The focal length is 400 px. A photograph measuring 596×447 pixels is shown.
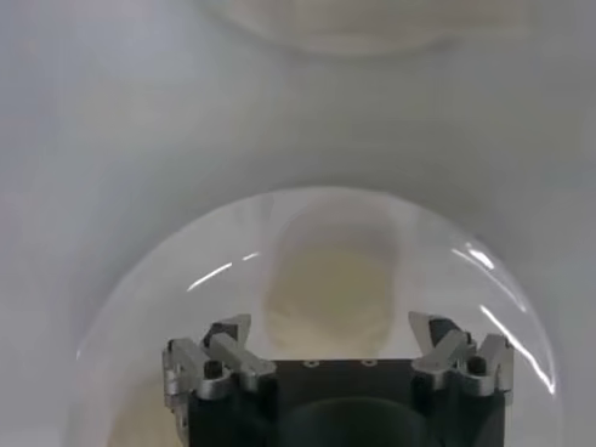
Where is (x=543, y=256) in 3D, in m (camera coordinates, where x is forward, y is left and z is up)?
(0.253, -0.159, -0.021)

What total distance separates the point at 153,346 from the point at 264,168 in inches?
5.05

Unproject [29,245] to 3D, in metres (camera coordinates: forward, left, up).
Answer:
(0.254, 0.166, -0.014)

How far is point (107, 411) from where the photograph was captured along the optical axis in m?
0.246

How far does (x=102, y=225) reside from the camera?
0.254m

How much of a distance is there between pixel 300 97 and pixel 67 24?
0.483 ft

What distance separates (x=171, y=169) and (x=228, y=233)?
0.055 meters

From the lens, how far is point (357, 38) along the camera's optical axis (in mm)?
247

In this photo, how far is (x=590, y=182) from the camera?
0.251 metres

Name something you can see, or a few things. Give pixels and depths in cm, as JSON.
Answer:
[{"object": "bun", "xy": [328, 273], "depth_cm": 24.7}]

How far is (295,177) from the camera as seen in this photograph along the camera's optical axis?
251 mm

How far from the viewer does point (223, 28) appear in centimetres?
24.8

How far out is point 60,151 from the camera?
0.826 feet

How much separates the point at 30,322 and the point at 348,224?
208 millimetres

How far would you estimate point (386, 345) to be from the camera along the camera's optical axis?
25.2 centimetres
